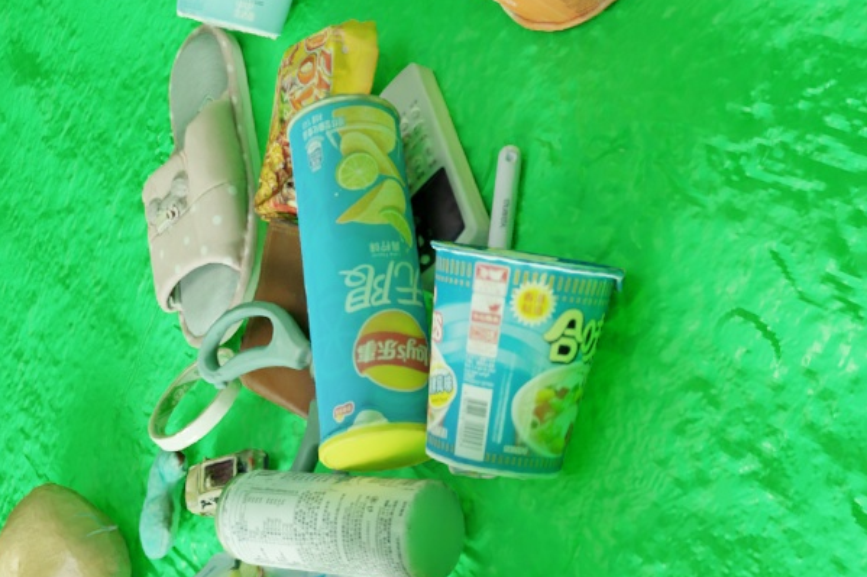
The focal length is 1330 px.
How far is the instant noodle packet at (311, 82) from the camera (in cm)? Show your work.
Edge pixels: (328, 27), (291, 222)
Actual size across the line of sight ≈ 13.2 cm
Size in pixels = √((328 - 291)² + (222 - 27)²) = 198 px
Distance from the camera = focal length × actual size / size in pixels = 1330 × 13.2 / 198 = 88.7 cm
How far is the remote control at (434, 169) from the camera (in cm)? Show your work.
Edge pixels: (411, 63), (457, 242)
Actual size across the line of sight ≈ 11.2 cm
Size in pixels = √((457 - 411)² + (242 - 63)²) = 185 px
Distance from the camera = focal length × actual size / size in pixels = 1330 × 11.2 / 185 = 80.5 cm
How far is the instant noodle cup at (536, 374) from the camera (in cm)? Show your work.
Edge pixels: (524, 253), (524, 478)
Actual size across the line of sight ≈ 11.4 cm
Size in pixels = 478 - 253 = 225 px
Distance from the camera = focal length × actual size / size in pixels = 1330 × 11.4 / 225 = 67.4 cm
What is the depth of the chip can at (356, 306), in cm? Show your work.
Edge pixels: (344, 96), (380, 470)
Actual size across the line of sight ≈ 21.6 cm
Size in pixels = √((380 - 344)² + (470 - 96)²) = 376 px
Distance from the camera = focal length × actual size / size in pixels = 1330 × 21.6 / 376 = 76.4 cm
